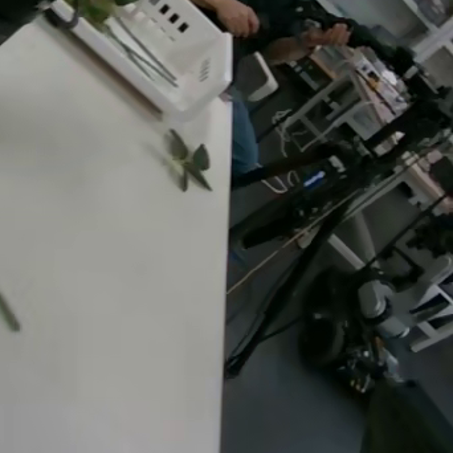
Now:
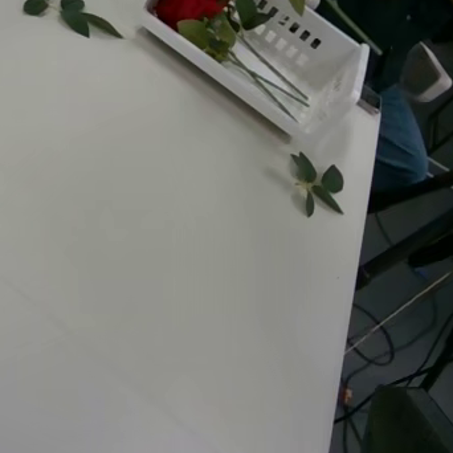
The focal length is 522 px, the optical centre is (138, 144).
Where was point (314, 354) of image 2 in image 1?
[201, 324]
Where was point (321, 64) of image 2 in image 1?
[187, 48]
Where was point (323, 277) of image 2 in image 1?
[202, 250]
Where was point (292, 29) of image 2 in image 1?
[162, 11]
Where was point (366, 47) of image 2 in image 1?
[229, 35]
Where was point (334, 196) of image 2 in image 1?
[204, 174]
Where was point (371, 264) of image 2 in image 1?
hidden
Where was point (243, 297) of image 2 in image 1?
[134, 269]
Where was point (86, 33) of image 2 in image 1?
out of view
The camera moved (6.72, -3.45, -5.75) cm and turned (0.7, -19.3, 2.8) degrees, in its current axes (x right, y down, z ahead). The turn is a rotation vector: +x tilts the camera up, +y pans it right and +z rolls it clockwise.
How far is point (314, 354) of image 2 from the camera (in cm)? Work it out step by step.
Match in image 1: (201, 324)
Lens distortion: small
Without the rotation = (201, 324) rotated by (-0.7, 19.3, -2.8) degrees = (406, 343)
Disparity in x = 406 - 314 = 92 px
Pixels from centre = 406 - 138 = 268 px
Depth = (focal length * move right - pixels from centre * move ahead) / disparity = (522 * 6.72 - 268 * (-5.75)) / 92 = (3507.84 - (-1541)) / 92 = 5048.84 / 92 = 54.9 cm
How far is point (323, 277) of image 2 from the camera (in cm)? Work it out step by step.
Match in image 1: (202, 250)
Lens distortion: small
Without the rotation = (202, 250) rotated by (-0.7, 19.3, -2.8) degrees = (402, 260)
Disparity in x = 402 - 323 = 79 px
Pixels from centre = 402 - 138 = 264 px
Depth = (focal length * move right - pixels from centre * move ahead) / disparity = (522 * 6.72 - 264 * (-5.75)) / 79 = (3507.84 - (-1518)) / 79 = 5025.84 / 79 = 63.6 cm
